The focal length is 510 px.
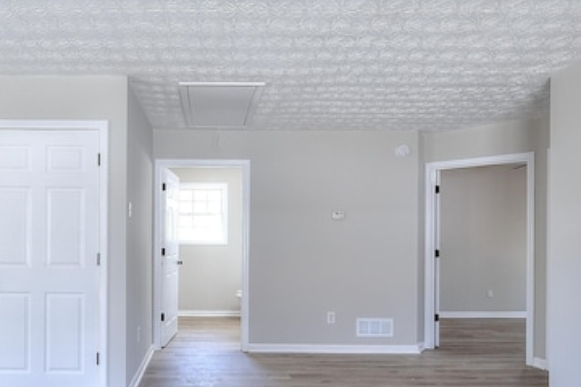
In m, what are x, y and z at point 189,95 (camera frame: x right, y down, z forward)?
(-0.81, -0.77, 4.03)

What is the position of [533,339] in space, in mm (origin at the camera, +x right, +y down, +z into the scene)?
(2264, 1414, 5181)

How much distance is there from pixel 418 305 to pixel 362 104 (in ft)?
7.53

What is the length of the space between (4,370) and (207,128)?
3.04 meters

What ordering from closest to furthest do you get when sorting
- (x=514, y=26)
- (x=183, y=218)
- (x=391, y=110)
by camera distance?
(x=514, y=26) → (x=391, y=110) → (x=183, y=218)

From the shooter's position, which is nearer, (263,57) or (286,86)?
(263,57)

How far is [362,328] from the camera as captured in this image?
5.40 metres

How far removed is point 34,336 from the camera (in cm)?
325

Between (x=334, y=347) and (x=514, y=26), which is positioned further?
(x=334, y=347)

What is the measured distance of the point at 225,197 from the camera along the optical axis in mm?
7758

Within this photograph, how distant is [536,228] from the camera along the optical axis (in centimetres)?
532

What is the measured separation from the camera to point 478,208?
8337 mm

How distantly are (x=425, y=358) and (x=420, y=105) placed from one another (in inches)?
96.0

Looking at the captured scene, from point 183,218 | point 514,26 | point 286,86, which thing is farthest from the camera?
point 183,218

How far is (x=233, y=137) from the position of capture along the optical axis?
17.7ft

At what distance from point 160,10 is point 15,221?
184cm

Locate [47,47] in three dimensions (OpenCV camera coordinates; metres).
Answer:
(-1.45, -0.88, 2.93)

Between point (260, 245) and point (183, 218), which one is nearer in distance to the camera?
point (260, 245)

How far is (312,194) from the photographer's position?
5.49m

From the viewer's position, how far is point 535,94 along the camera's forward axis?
14.7 feet

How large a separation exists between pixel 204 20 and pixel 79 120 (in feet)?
4.23

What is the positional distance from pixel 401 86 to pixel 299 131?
1.59 m

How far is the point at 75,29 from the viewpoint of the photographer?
8.91 ft
